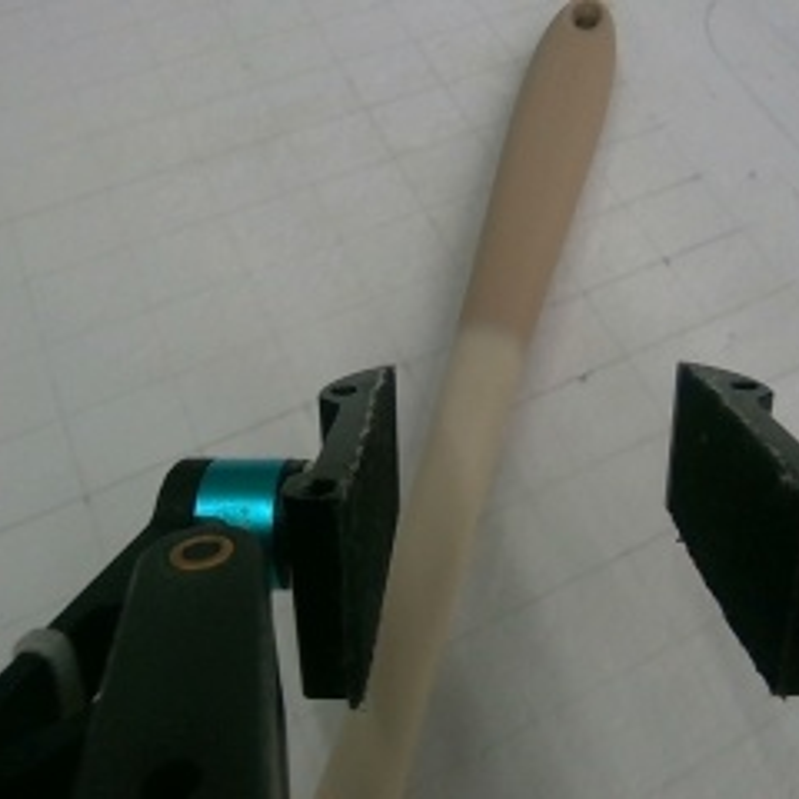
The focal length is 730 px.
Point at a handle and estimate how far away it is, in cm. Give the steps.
Position in the image: (514, 251)
Opposite edges: (441, 393), (512, 414)
Size in pixels = sqrt((512 - 441)**2 + (414 - 393)**2) = 74 px
Physical size ~ 1.6 cm
Distance = focal length * physical size / size in pixels = 730 * 1.6 / 74 = 15.8 cm
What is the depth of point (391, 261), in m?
0.175
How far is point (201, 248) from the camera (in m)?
0.175
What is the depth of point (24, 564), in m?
0.143
